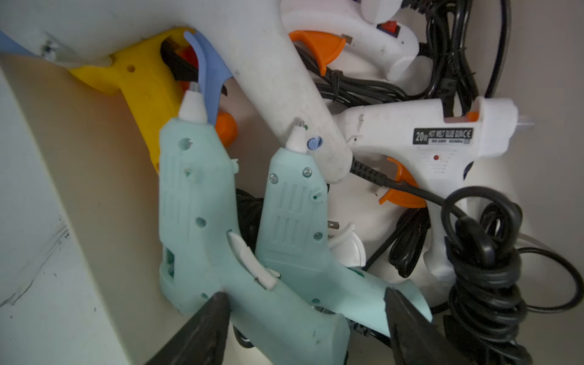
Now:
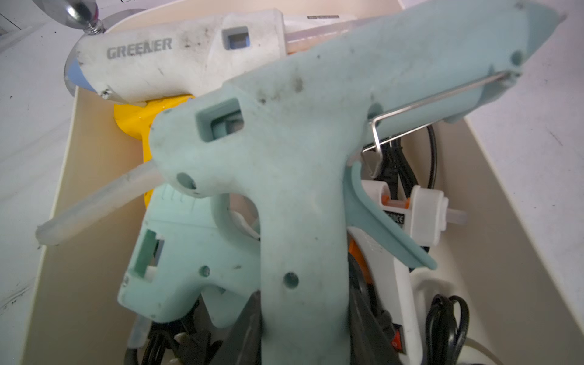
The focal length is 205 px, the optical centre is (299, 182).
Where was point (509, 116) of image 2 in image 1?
out of view
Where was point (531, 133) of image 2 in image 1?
out of view
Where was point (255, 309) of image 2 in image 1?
on the gripper
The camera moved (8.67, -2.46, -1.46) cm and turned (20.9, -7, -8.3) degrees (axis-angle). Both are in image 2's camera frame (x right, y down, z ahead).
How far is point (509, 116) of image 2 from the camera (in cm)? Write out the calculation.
Same point in image 1: out of view, so can't triangulate
Depth by eye: about 18.1 cm
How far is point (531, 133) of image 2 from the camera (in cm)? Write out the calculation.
Same point in image 1: out of view, so can't triangulate
Depth by eye: about 17.4 cm
